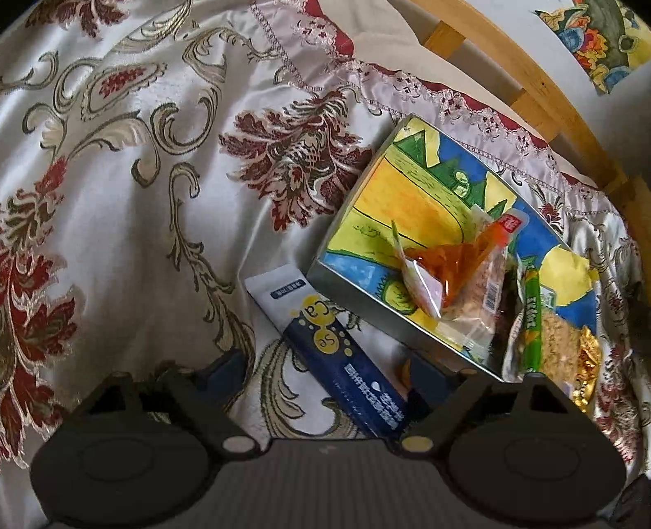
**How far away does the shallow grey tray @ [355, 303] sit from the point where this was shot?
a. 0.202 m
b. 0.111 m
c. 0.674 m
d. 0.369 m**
a

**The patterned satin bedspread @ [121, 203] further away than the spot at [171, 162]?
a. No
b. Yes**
a

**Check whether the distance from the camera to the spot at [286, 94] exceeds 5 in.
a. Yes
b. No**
a

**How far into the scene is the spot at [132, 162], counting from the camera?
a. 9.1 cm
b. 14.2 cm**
b

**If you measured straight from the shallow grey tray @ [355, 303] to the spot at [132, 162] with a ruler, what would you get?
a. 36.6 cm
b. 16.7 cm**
b

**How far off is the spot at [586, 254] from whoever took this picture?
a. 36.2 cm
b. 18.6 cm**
a

